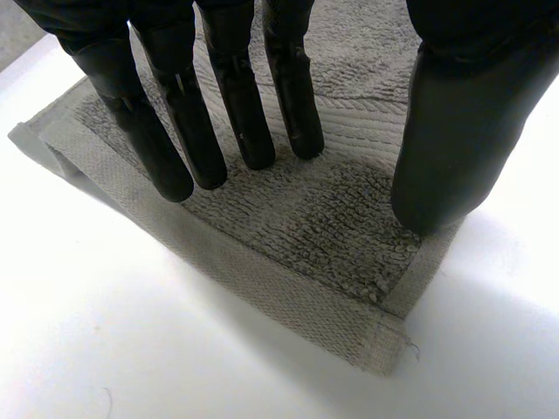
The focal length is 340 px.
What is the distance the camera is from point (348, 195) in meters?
0.132

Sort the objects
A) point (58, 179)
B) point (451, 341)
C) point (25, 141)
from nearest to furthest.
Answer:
point (451, 341) < point (58, 179) < point (25, 141)

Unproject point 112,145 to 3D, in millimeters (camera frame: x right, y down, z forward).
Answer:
(-86, -34, 174)

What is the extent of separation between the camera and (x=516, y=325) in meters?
0.095

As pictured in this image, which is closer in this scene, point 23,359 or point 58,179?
point 23,359

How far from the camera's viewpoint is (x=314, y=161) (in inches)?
5.76

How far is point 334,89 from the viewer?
16.2 centimetres

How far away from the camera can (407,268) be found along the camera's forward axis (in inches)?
4.33

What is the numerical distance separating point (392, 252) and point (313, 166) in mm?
51

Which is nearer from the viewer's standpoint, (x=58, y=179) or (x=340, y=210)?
(x=340, y=210)

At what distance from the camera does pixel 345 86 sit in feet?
0.524

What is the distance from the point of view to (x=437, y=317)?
0.102 metres

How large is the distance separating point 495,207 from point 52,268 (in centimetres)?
20.1

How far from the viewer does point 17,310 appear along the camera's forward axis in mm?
164

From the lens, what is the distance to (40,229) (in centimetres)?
20.1

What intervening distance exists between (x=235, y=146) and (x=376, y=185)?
0.230 feet

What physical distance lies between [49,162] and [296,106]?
203 millimetres

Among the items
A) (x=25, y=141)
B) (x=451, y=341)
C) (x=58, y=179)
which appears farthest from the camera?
(x=25, y=141)

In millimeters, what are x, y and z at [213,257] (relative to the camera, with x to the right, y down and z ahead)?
(-26, 18, 135)

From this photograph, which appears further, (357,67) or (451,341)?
(357,67)

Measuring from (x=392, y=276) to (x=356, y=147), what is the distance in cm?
5.8

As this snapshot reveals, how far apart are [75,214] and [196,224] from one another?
0.099 meters

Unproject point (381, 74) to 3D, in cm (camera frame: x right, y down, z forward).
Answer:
(4.6, -6.3, 15.6)
